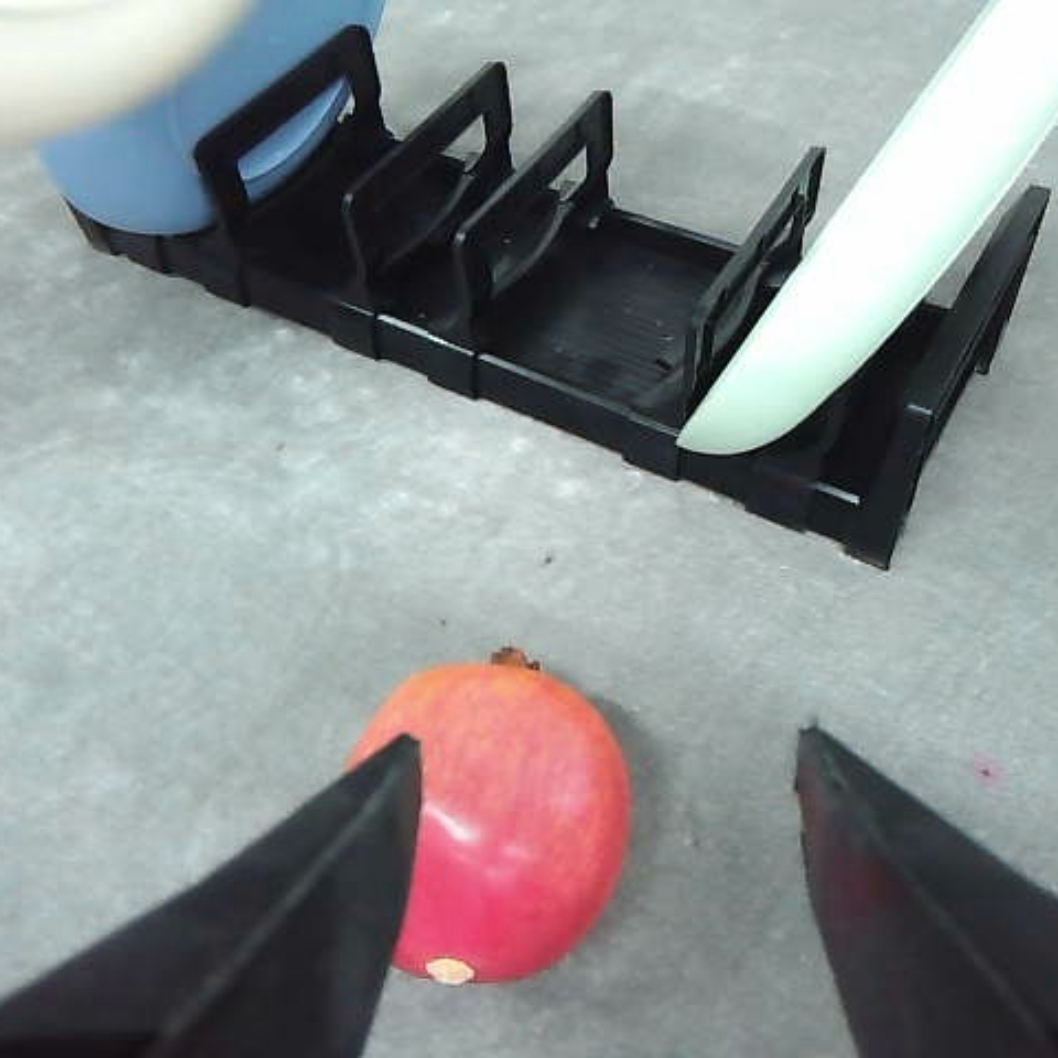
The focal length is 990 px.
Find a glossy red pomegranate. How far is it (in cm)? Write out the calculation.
Location: (525, 816)
Opposite edges: (467, 664), (534, 970)
Span in the image = sqrt((534 - 467)^2 + (970 - 664)^2) = 313 px
Actual span: about 7.5 cm
Depth = focal length * actual span / span in the image = 990 * 7.5 / 313 = 23.7 cm
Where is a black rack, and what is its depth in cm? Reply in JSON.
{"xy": [486, 274], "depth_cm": 37.1}
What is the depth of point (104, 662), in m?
0.342
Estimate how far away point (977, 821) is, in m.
0.295
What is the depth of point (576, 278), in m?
0.439
